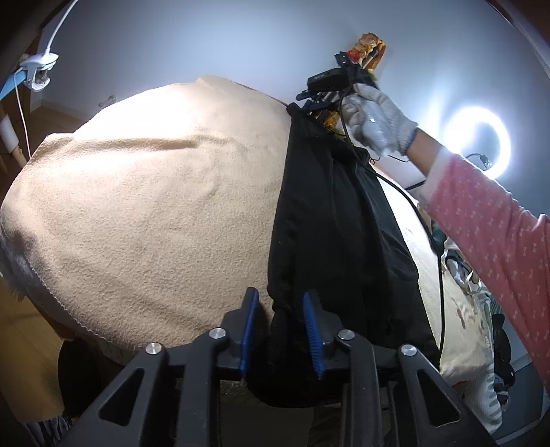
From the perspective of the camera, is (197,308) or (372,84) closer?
(197,308)

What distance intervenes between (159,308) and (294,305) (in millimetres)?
80

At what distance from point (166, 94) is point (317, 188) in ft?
0.843

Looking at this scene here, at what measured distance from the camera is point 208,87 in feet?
1.023

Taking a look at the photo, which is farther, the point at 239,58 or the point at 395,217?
the point at 239,58

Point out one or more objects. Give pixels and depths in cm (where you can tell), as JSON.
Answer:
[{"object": "beige blanket", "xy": [154, 206], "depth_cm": 12.5}, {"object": "black garment", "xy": [336, 220], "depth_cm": 21.0}, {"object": "ring light", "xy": [477, 141]}]

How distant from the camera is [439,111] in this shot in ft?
1.374

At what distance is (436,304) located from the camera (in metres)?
0.247

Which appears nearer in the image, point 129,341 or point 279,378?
point 129,341

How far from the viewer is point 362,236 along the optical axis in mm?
222

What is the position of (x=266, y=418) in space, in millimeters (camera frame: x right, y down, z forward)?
(-6, 100, 85)

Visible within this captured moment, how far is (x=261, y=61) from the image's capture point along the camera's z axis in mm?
430

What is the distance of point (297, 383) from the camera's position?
9.9 cm

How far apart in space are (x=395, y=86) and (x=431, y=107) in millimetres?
137

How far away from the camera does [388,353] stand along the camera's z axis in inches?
2.66

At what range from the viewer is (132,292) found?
0.291ft

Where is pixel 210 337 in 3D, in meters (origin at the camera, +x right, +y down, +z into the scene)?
(-0.026, 0.039, 0.073)

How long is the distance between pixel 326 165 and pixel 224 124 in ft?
0.500
